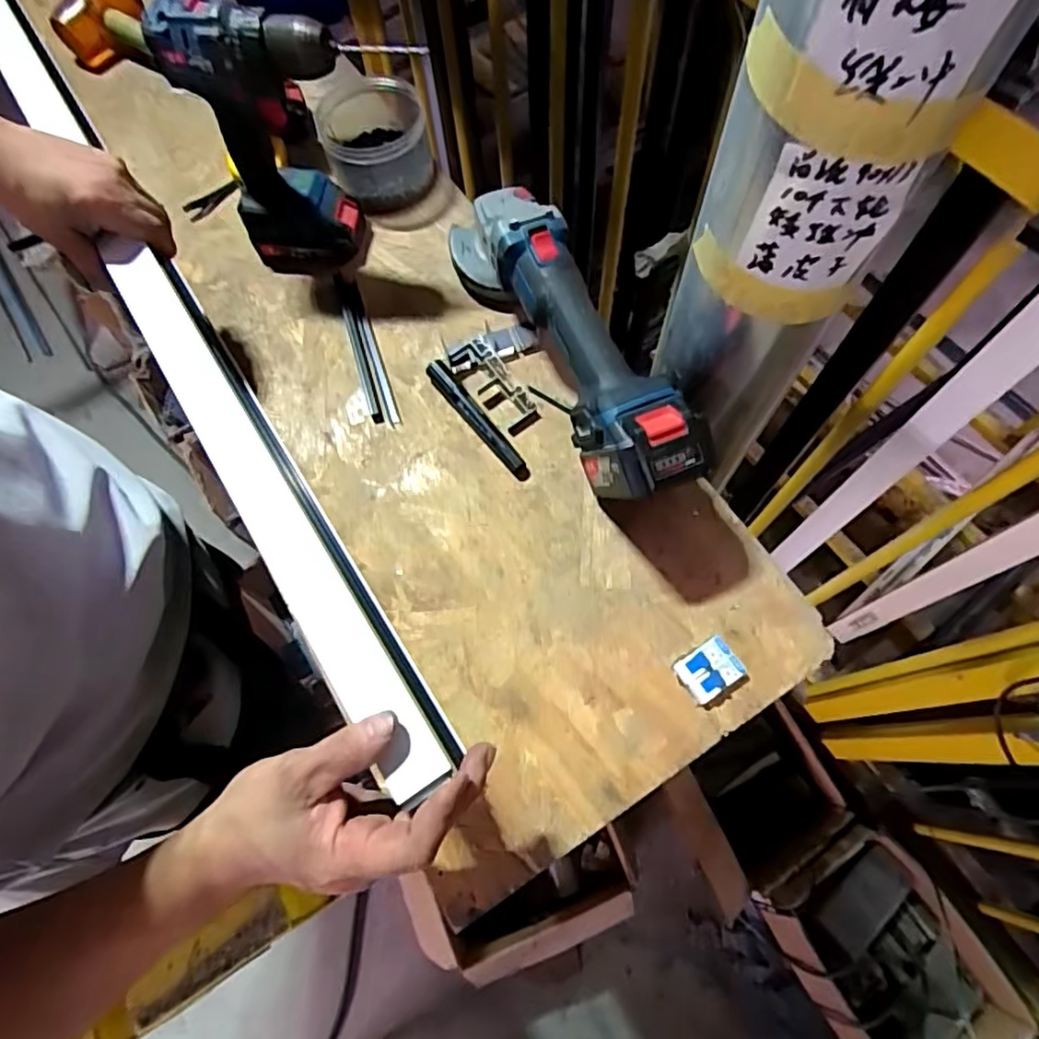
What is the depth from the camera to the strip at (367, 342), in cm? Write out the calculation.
Edges: (342, 275), (386, 423)
Physical size across the view ≈ 15.8 cm
Size in the image = √((386 - 342)² + (423 - 275)²) = 154 px
Focal length ≈ 620 px
Depth = focal length × physical size / size in the image = 620 × 15.8 / 154 = 63.6 cm
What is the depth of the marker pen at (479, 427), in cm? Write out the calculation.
Edges: (429, 363), (526, 480)
Physical size across the view ≈ 14.4 cm
Size in the image = √((526 - 429)² + (480 - 363)²) = 152 px
Depth = focal length × physical size / size in the image = 620 × 14.4 / 152 = 58.7 cm
